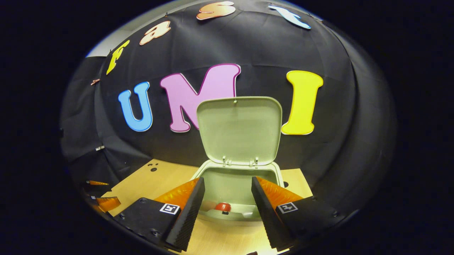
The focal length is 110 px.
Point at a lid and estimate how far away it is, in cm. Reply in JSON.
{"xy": [240, 119], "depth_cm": 24.8}
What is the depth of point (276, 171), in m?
0.240
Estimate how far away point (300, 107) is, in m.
0.355
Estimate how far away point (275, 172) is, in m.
0.240
